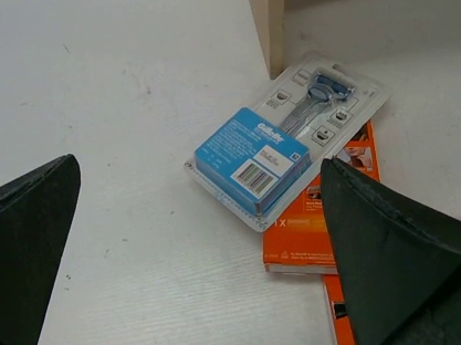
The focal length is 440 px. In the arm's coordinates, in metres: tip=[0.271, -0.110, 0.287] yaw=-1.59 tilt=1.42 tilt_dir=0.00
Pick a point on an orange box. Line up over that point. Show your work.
Orange box: at (295, 242)
Where the gripper would land: (247, 291)
Gap right in the picture ~ 0.042 m
Gap up in the picture ~ 0.030 m
Picture right, in the arm's axes = (cos(yaw), sin(yaw)) = (cos(-1.59), sin(-1.59)) = (-0.019, -1.000)
Picture up, in the arm's axes = (-sin(yaw), cos(yaw)) = (1.000, -0.019)
Move = gap right * picture right + gap up * picture up = 0.042 * (-0.019, -1.000) + 0.030 * (1.000, -0.019) = (0.029, -0.043) m
New position = tip + move = (0.271, -0.110) + (0.029, -0.043) = (0.300, -0.153) m
Distance to move = sqrt(0.029**2 + (-0.043)**2) = 0.052 m
Lined up before the move (within 0.02 m)? 0.052 >= 0.02, so no
